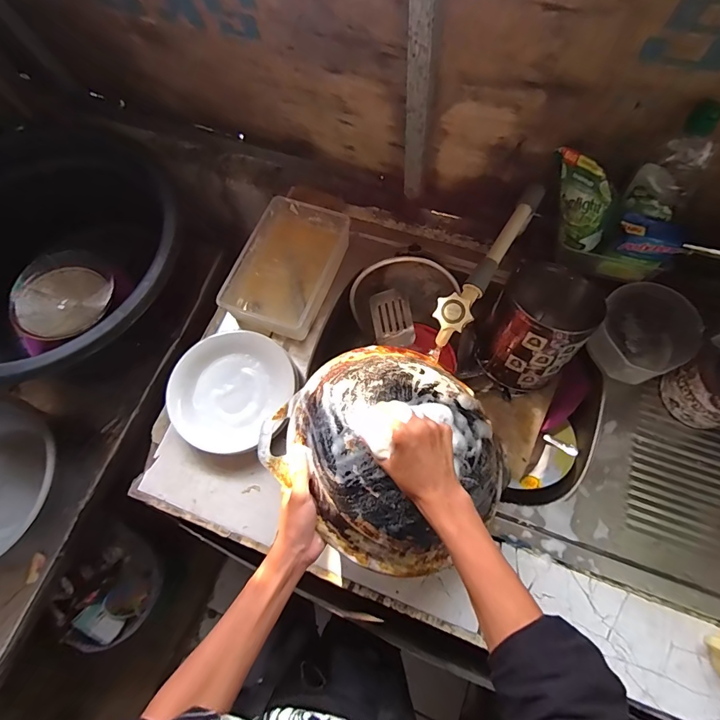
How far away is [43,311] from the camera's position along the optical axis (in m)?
0.77

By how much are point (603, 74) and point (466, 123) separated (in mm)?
177

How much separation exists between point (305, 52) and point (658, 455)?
79.7 centimetres

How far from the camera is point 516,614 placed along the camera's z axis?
13.54 inches

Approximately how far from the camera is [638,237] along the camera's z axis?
0.59 metres

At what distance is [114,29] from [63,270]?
0.44m

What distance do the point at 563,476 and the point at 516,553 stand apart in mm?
148

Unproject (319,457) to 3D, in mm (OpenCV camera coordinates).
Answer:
(-49, 117, 490)

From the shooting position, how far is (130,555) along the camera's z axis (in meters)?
1.06

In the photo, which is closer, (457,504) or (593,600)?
(457,504)

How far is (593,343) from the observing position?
2.120ft

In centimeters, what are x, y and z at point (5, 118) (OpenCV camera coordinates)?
(-86.7, -59.1, 100.0)

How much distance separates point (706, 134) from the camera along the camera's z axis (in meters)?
0.49

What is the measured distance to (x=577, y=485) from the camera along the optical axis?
0.61 m

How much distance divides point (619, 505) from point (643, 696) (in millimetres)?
226

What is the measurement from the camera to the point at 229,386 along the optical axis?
65.3 cm

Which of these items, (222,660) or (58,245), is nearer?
(222,660)

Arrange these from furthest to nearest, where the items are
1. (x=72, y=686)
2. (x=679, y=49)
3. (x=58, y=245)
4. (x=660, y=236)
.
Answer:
(x=72, y=686) > (x=58, y=245) > (x=660, y=236) > (x=679, y=49)

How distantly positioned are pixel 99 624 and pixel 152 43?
1182 mm

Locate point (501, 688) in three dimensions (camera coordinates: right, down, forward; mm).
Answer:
(116, 268, 334)

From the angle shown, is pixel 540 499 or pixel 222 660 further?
pixel 540 499

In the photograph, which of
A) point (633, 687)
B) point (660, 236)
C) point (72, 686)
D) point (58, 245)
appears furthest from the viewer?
point (72, 686)

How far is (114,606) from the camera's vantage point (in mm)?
921
